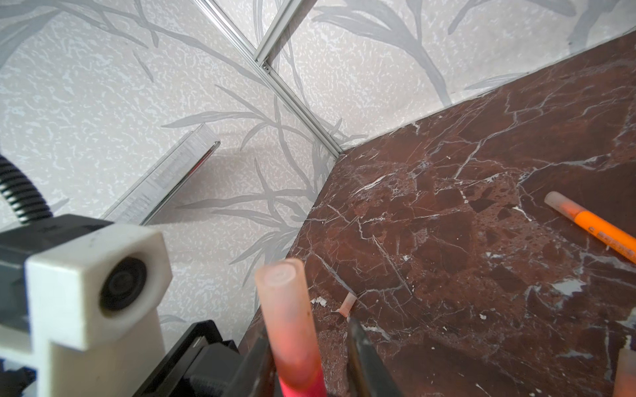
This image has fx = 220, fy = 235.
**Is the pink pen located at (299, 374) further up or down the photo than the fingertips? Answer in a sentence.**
In the photo, the pink pen located at (299, 374) appears further down.

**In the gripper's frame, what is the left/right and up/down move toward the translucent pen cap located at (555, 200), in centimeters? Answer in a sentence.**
You'd move 28.0 cm to the right and 2.6 cm down.

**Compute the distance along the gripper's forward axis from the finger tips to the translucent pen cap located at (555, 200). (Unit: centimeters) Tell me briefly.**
Approx. 16.0 cm.

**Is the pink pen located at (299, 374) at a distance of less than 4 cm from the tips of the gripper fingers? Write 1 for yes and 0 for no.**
1

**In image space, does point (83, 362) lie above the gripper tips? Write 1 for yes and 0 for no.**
0.

